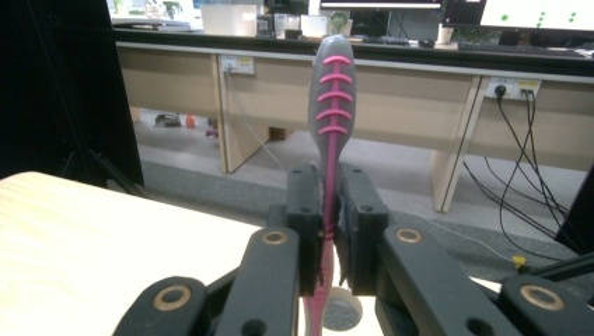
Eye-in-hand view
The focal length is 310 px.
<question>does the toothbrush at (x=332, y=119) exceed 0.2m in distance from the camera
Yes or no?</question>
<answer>No</answer>
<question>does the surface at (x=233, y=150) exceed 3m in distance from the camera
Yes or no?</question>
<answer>No</answer>
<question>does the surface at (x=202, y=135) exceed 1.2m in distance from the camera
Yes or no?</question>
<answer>Yes</answer>
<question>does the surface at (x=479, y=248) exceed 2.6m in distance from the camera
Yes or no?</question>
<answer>No</answer>
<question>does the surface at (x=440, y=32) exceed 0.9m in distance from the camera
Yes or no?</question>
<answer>Yes</answer>
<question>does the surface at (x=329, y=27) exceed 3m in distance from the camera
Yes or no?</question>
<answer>No</answer>
